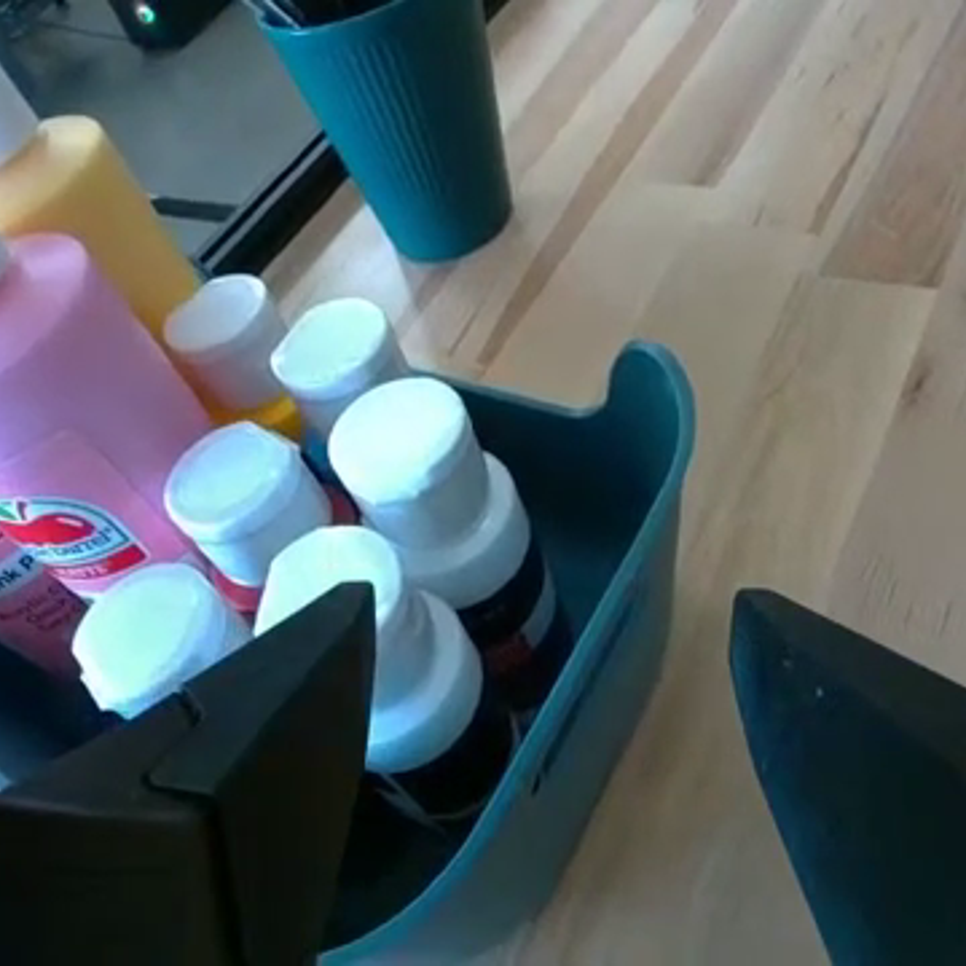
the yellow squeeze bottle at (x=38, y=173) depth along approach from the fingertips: 0.104 metres
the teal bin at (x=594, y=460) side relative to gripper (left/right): Right
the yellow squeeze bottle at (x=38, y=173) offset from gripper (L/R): Left: 0.106 metres
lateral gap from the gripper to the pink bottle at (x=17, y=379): Left: 0.090 metres
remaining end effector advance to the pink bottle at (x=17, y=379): 0.050 metres
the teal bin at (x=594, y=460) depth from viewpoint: 0.223 metres
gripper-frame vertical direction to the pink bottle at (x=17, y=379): Up
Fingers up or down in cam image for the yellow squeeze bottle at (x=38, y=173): Up
